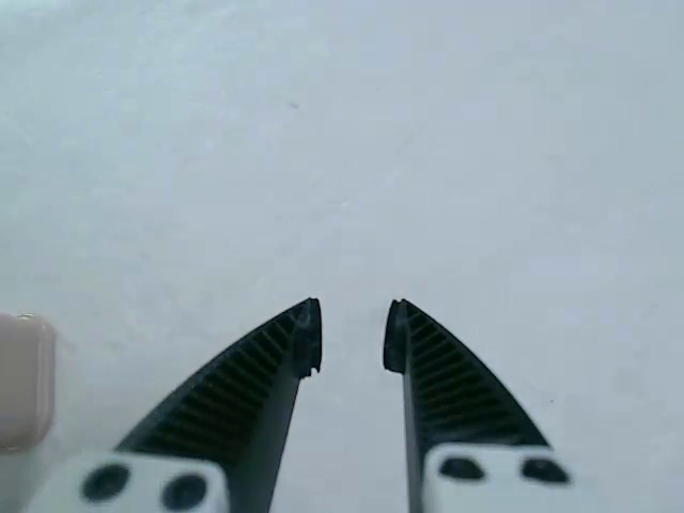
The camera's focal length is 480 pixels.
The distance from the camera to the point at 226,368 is 105 mm.
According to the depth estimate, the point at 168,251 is 284 mm from the camera.
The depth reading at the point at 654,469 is 231 mm.
